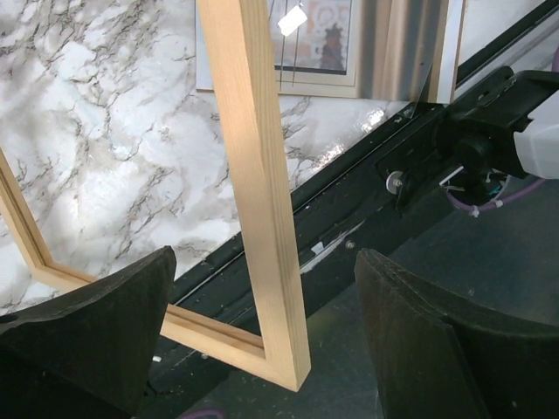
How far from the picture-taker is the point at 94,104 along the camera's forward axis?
373 millimetres

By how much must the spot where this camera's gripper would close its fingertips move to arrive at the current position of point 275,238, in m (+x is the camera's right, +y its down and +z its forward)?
(0.003, -0.007, 0.017)

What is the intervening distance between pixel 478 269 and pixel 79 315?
509mm

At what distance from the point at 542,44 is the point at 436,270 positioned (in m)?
0.307

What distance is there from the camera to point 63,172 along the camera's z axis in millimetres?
385

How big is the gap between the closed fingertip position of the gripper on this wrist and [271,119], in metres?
0.061

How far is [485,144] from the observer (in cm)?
30.3

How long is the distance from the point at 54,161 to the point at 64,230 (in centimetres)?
8.1

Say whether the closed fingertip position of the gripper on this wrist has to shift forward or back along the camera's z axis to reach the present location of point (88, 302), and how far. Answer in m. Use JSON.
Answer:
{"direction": "back", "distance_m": 0.065}

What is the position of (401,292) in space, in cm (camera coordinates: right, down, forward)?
(3.3, 2.2, 9.5)

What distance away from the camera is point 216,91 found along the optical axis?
14.7 centimetres

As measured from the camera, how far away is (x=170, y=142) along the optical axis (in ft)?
1.284

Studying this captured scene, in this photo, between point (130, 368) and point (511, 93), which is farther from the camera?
point (511, 93)

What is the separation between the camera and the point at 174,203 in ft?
1.337

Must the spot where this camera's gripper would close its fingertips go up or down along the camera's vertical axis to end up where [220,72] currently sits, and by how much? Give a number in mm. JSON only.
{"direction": "up", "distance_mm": 78}

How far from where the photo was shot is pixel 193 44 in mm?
370

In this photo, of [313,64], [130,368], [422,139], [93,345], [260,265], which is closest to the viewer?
[93,345]

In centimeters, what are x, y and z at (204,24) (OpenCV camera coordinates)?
(-3.1, -7.6, 13.7)

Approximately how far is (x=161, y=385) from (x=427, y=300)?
1.540 feet

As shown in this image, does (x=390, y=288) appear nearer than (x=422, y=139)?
Yes

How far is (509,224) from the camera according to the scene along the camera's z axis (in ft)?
1.511

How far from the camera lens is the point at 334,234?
17.29 inches

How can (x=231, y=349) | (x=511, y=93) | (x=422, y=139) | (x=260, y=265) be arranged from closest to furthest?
(x=260, y=265), (x=231, y=349), (x=511, y=93), (x=422, y=139)

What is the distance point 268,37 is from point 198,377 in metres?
0.447

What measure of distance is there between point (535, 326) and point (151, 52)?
0.407m

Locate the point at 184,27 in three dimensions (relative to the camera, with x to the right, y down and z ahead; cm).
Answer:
(-10.5, -20.1, 36.5)

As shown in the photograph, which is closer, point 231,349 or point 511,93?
point 231,349
